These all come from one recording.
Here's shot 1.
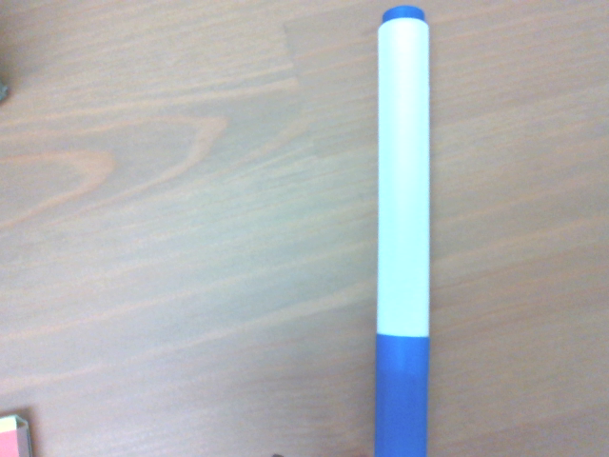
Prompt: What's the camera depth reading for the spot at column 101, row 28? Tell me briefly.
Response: It's roughly 18.5 cm from the lens.

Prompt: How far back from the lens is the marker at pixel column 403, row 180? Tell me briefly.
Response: 16.3 cm, roughly.

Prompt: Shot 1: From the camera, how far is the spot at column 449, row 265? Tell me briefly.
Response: Maybe 16.8 cm.

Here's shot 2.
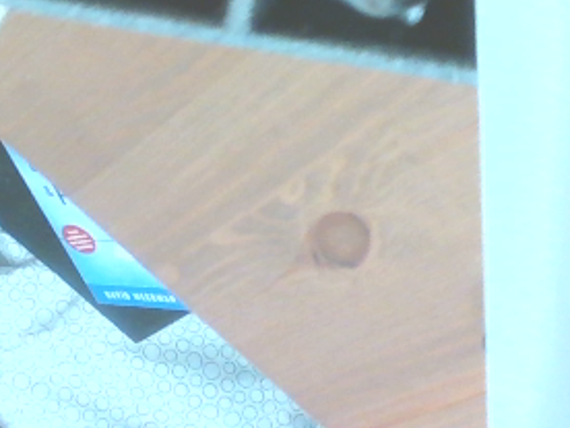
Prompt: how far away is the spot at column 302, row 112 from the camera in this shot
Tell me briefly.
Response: 38.2 cm or so.

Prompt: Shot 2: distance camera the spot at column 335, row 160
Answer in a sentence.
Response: The camera is 39.1 cm from the spot at column 335, row 160.

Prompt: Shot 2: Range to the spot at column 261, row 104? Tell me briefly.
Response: 38.6 cm, roughly.

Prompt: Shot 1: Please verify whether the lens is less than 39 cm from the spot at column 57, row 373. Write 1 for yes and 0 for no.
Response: 1

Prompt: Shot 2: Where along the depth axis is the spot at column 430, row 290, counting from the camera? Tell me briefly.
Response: About 41.7 cm from the camera.

